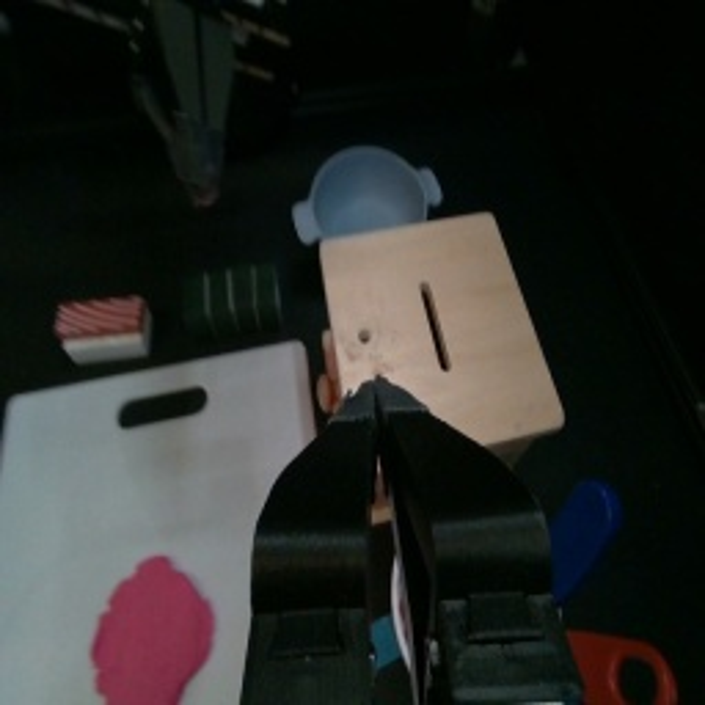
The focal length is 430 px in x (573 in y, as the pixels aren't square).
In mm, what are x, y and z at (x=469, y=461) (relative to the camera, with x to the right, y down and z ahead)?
(25, 17, 88)

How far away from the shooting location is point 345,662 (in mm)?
67

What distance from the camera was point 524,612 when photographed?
70 millimetres

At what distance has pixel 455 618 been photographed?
7.0cm

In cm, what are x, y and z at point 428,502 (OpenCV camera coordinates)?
(1.4, 2.1, 7.9)

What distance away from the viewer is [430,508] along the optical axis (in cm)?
7.7

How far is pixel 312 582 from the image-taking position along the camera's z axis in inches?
2.80

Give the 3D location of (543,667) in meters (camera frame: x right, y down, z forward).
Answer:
(0.029, 0.036, 0.065)

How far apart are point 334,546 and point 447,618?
21 millimetres

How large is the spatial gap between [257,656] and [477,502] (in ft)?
0.137

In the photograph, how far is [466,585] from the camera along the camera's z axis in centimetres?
7.1

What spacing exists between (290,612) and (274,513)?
13 mm

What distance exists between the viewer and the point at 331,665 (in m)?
0.066

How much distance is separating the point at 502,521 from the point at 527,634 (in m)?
0.013

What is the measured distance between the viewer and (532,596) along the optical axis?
72 millimetres

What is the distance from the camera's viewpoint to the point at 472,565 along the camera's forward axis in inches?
2.80

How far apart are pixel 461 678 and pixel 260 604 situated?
0.108 feet
